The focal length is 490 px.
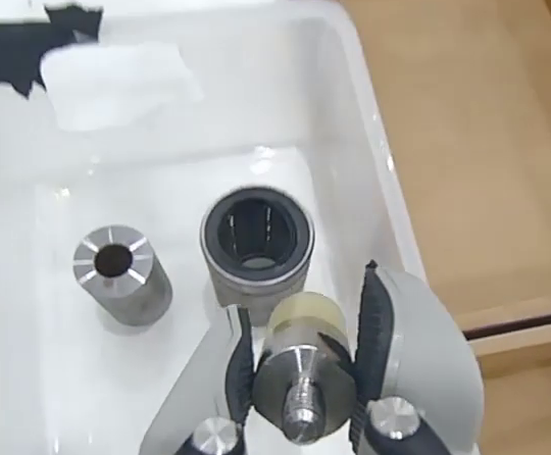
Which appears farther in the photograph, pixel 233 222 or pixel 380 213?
pixel 233 222

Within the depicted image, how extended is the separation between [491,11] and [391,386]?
38.5 cm

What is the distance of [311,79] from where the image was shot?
28.4cm

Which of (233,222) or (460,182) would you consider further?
(460,182)

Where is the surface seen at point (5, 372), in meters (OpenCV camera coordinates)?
(-0.147, 0.078, 0.265)

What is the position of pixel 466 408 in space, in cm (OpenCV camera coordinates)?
(3.8, 3.6, 9.1)

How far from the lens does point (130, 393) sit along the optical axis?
264 millimetres

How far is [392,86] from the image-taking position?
354mm

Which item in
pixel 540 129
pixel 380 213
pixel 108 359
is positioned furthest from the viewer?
pixel 540 129

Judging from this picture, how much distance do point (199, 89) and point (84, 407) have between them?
0.182 metres

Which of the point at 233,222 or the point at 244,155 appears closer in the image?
the point at 233,222

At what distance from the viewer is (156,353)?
273 millimetres

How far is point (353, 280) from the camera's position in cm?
27.9

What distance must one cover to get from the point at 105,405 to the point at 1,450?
5.4cm

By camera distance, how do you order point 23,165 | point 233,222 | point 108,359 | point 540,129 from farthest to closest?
1. point 540,129
2. point 23,165
3. point 108,359
4. point 233,222

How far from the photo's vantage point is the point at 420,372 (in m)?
0.093

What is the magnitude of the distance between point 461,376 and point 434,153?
260 mm

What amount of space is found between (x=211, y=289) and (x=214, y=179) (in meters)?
0.073

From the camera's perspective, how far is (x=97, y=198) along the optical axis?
0.316m

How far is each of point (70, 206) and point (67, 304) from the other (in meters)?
0.063

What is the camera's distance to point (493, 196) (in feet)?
1.037

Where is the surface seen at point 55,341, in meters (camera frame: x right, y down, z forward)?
(-0.124, 0.063, 0.276)

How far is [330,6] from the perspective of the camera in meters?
0.249
